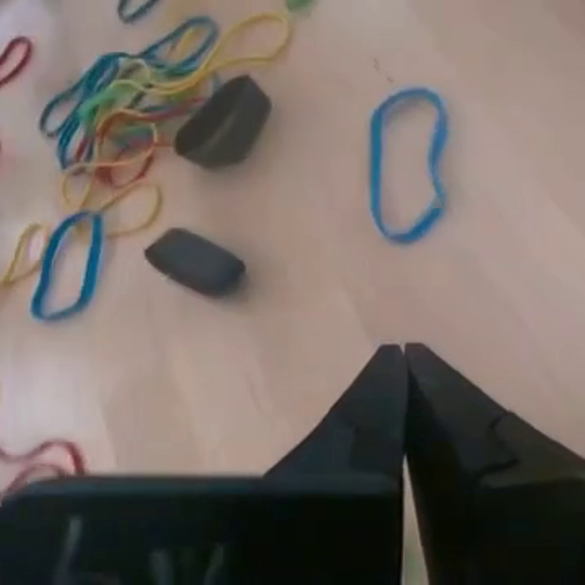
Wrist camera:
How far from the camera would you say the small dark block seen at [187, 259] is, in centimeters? ~24.7 cm.
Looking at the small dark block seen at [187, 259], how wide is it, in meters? ~0.024 m.
